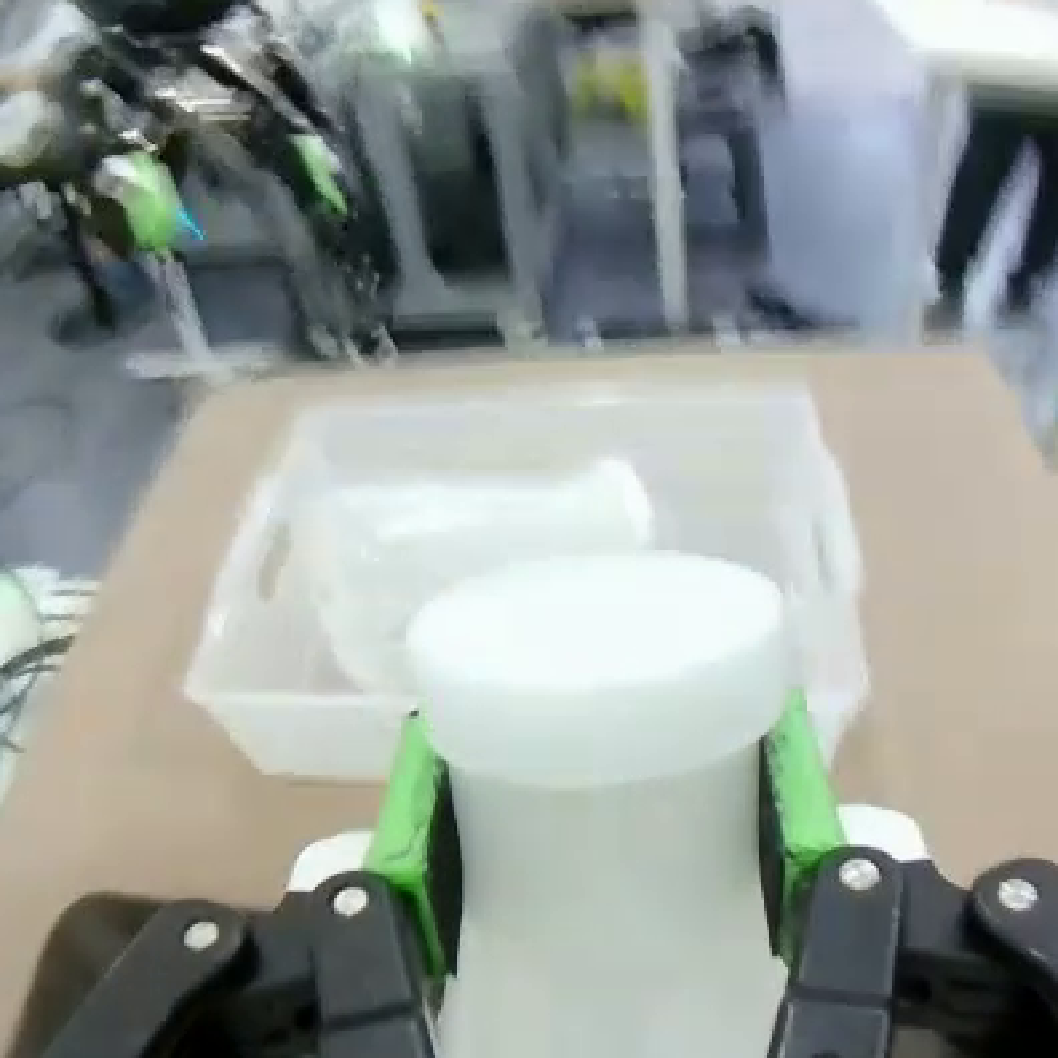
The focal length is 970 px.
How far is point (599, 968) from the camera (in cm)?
12.3
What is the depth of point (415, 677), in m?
0.13
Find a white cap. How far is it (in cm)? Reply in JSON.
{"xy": [594, 639], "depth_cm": 12.0}
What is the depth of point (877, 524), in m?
0.53
